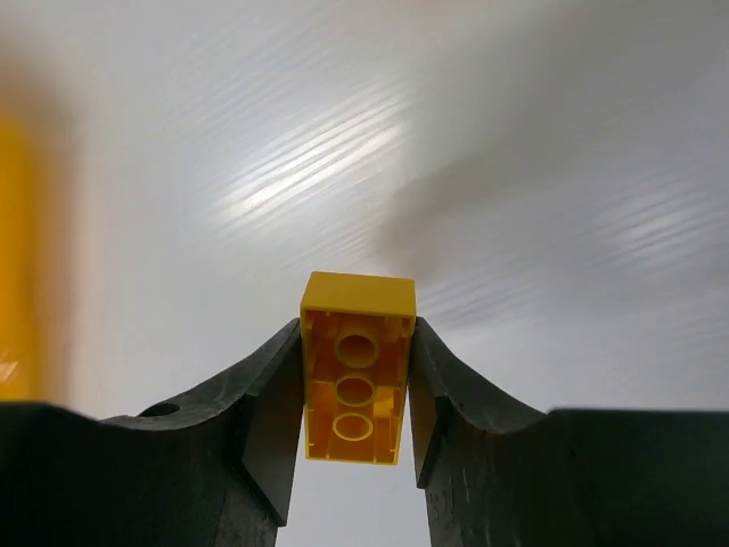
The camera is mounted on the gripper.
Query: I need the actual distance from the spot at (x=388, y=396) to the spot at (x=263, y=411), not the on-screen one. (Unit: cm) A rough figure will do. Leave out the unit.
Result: 6
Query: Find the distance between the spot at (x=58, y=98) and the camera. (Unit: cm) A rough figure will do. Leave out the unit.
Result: 20
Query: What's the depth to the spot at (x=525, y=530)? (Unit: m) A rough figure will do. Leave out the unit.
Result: 0.04
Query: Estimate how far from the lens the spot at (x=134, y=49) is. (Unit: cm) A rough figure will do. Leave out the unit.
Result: 18
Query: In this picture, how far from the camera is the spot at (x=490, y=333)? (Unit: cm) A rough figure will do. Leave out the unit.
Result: 20
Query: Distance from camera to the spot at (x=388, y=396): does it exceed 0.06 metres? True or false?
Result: true
